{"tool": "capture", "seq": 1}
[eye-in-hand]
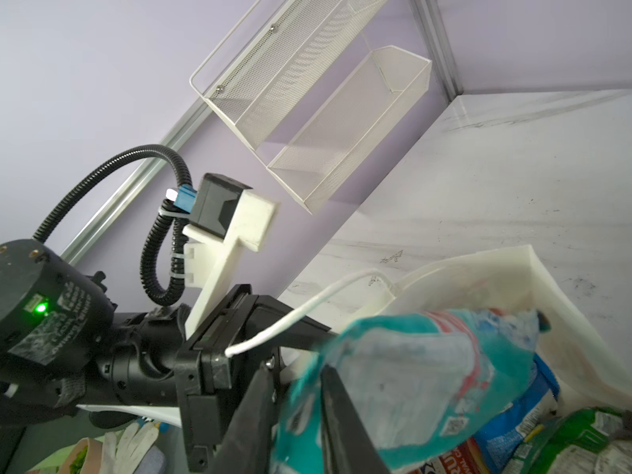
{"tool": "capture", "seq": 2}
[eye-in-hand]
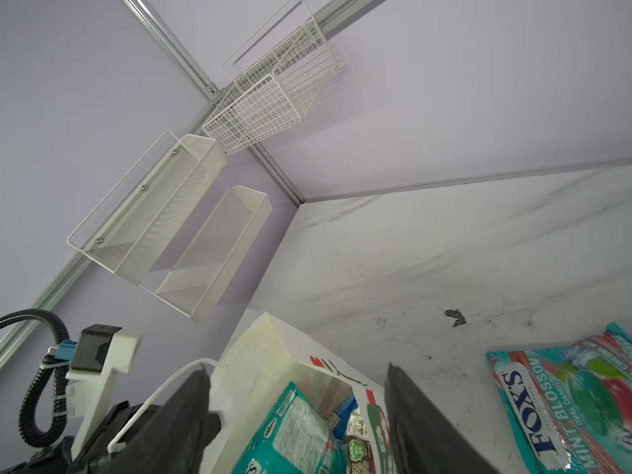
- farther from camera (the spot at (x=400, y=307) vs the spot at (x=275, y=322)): The spot at (x=400, y=307).
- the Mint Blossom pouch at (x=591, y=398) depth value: 29.3 cm.
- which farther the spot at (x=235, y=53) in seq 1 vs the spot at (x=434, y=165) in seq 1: The spot at (x=434, y=165) in seq 1.
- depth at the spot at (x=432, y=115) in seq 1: 70.9 cm.
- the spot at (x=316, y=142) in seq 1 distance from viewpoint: 57.4 cm.
